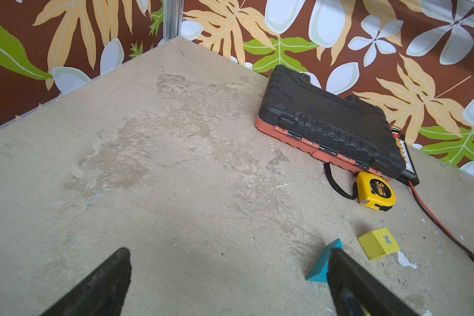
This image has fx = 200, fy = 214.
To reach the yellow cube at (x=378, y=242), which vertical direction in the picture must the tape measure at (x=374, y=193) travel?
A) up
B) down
B

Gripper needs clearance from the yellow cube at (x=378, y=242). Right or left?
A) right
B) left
B

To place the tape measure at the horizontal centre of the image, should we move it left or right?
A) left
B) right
A

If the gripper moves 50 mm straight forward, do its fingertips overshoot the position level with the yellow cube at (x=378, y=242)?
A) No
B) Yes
A

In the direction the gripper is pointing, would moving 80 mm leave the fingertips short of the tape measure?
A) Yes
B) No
A

